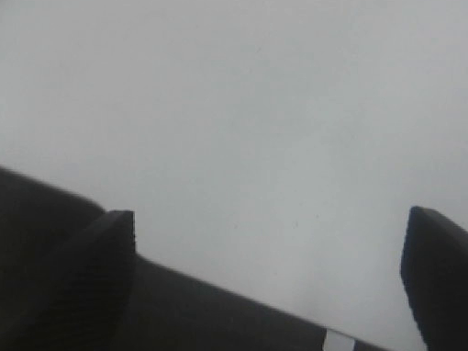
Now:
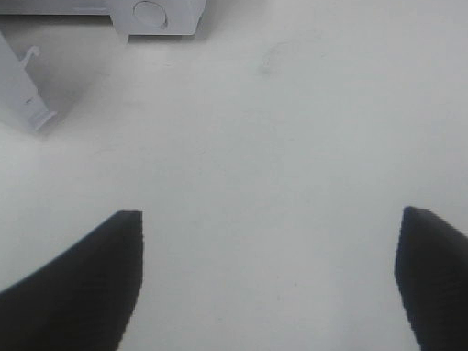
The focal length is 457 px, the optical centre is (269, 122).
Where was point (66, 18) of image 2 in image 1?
out of view
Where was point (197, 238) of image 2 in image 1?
[244, 134]
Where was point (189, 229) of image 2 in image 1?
[237, 122]
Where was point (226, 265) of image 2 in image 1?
[265, 171]
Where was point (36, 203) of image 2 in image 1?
[90, 44]
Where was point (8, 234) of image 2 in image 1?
[57, 68]
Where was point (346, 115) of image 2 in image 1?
[439, 49]
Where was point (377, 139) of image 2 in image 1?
[464, 88]
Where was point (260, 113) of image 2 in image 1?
[344, 17]
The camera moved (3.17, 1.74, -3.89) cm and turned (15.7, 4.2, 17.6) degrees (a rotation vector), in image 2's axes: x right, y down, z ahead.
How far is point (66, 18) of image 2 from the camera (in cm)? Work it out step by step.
Same point in image 1: out of view, so can't triangulate
Depth by eye ≈ 56.8 cm
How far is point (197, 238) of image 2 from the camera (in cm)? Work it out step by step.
Same point in image 1: (244, 134)
Lens distortion: small
With the camera's turn undone = (244, 134) rotated by (-15.7, -4.2, -17.6) degrees = (233, 275)
Parallax in y = 275 - 238 = 37 px
Pixels from centre = 275 - 122 = 153 px
Depth = (focal length * move down - pixels from centre * move ahead) / parallax = (457 * 1.74 - 153 * (-3.89)) / 37 = (795.18 - (-595.17)) / 37 = 1390.35 / 37 = 37.6 cm
